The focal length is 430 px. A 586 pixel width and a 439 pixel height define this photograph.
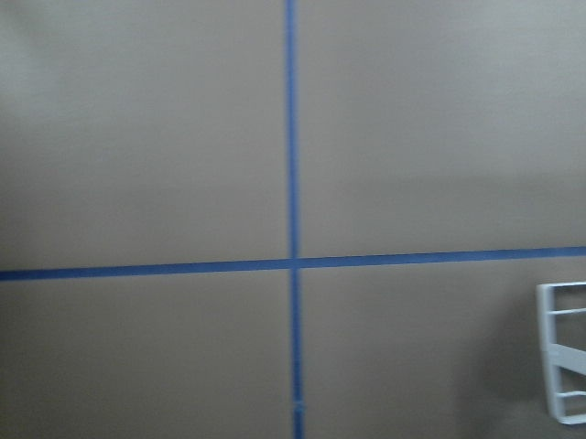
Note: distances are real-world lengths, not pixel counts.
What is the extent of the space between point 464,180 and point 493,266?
9.1 cm

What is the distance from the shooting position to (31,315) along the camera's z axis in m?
0.413

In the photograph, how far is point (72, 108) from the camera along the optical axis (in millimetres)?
434

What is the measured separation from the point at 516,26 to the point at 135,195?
437 millimetres

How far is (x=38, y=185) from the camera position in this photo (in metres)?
0.426

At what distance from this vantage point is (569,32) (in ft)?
1.485

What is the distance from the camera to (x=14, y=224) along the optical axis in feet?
1.382

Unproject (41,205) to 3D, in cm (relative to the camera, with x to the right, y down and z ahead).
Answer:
(-25.1, -1.7, 42.4)

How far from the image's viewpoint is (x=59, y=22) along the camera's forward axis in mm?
444

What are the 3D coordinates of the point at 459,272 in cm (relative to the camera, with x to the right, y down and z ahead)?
(16.5, 5.0, 42.5)

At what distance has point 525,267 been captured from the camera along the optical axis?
427 millimetres

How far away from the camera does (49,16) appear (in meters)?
0.444

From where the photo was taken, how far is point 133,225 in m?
0.423

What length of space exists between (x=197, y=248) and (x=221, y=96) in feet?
0.517

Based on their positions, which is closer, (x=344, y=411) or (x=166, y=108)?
(x=344, y=411)

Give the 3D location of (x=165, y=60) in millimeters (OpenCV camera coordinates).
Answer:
(-133, -167, 441)

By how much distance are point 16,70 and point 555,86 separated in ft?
1.846

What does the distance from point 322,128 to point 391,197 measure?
0.325 ft

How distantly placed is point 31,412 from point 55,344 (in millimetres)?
67

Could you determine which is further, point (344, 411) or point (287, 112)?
point (287, 112)
